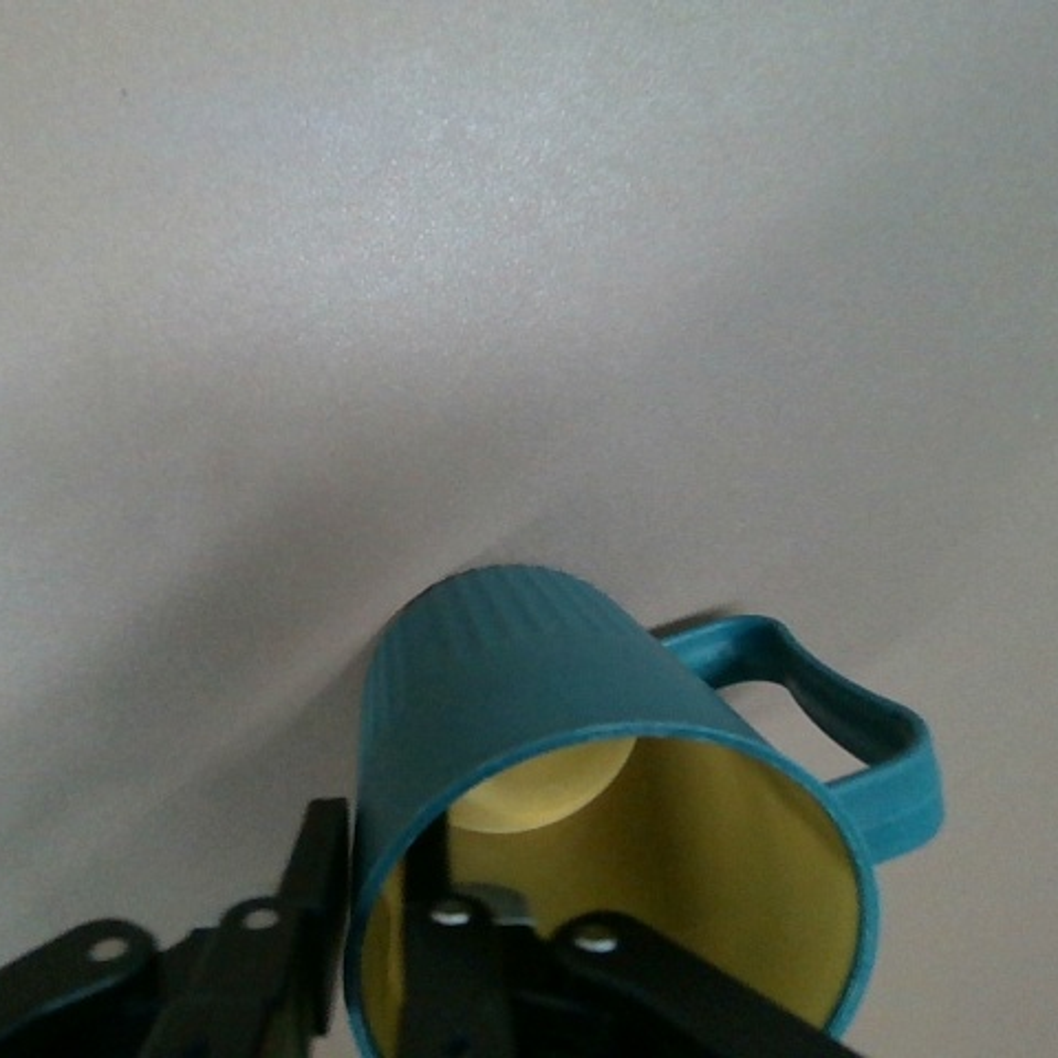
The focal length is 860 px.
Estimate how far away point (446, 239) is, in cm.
18.9
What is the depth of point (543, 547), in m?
0.207
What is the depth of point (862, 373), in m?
0.205
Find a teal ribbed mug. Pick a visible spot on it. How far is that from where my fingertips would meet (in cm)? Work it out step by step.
Where the fingertips would meet: at (381, 843), depth ≈ 16.4 cm
Teal ribbed mug: at (616, 832), depth ≈ 21.0 cm
Forward = object depth - fingertip depth = 21.0 - 16.4 = 4.6 cm
Right of the fingertips ≈ 5.5 cm
Down from the fingertips ≈ 1.4 cm
Straight-line distance = √(forward² + right² + down²) = √(4.6² + 5.5² + 1.4²) = 7.3 cm
